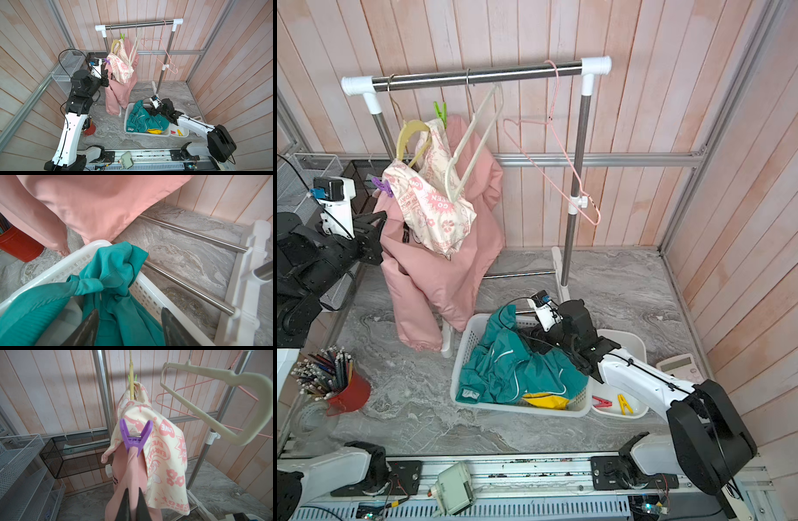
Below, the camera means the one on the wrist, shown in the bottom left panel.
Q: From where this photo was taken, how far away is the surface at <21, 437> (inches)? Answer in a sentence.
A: Seen from the camera, the surface at <21, 437> lies at a depth of 15.8 inches.
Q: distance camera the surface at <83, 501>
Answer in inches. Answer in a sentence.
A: In this image, the depth of the surface at <83, 501> is roughly 21.5 inches.
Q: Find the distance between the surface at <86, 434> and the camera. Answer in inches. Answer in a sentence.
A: From the lens, the surface at <86, 434> is about 18.4 inches away.
